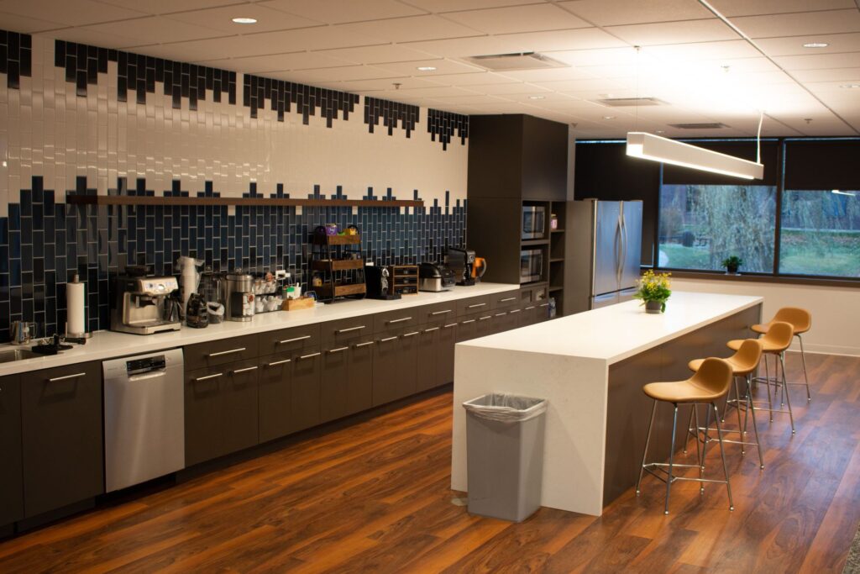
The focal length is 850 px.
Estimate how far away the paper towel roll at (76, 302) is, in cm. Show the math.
Opposite edges: (75, 274), (75, 338)
Real size: about 35.3 cm
Size in pixels = 338 - 274 = 64 px
Distance = focal length * real size / size in pixels = 850 * 35.3 / 64 = 468.8 cm
